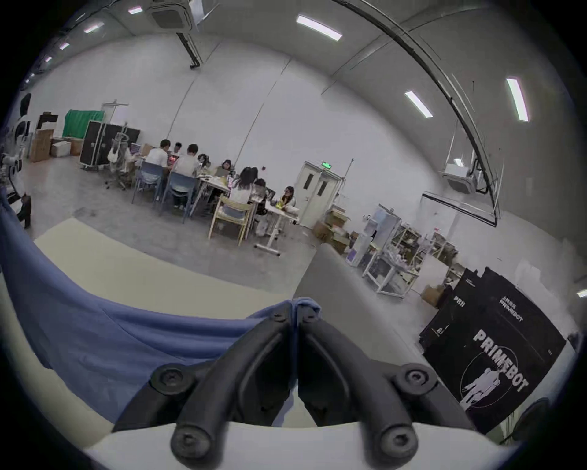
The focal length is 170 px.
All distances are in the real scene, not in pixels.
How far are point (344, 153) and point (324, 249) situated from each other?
5.85 meters

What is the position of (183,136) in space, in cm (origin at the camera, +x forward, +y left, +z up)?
(420.1, 344.2, 309.4)

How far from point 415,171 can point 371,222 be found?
5.39 meters

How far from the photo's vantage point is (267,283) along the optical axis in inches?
88.69

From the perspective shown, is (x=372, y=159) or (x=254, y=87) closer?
(x=254, y=87)

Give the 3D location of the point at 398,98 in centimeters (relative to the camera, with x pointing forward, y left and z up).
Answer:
(393.9, -355.0, 458.9)

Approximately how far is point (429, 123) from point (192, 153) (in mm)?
7378

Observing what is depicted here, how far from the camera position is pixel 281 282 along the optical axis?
241.0 cm

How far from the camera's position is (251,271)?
7.643ft

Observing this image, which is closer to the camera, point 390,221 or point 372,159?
point 372,159

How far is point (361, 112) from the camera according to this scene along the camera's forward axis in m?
5.21

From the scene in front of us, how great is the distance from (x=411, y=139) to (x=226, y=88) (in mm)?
7829

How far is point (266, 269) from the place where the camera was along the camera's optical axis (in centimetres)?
257.0

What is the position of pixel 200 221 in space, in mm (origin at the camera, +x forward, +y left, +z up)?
(3008, 1760, 261)

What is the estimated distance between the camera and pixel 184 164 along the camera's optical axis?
2.30m

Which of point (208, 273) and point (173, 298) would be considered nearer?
point (173, 298)

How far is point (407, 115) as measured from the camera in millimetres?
4527

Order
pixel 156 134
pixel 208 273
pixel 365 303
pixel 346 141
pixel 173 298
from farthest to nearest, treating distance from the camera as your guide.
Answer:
pixel 346 141, pixel 156 134, pixel 208 273, pixel 173 298, pixel 365 303

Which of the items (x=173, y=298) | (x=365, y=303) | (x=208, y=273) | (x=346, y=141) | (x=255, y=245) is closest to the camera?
(x=365, y=303)

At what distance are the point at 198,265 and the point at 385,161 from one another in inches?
296.15

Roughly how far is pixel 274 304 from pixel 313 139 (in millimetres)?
5629

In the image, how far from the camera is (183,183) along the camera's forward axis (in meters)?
2.35

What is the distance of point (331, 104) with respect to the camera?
4904 millimetres
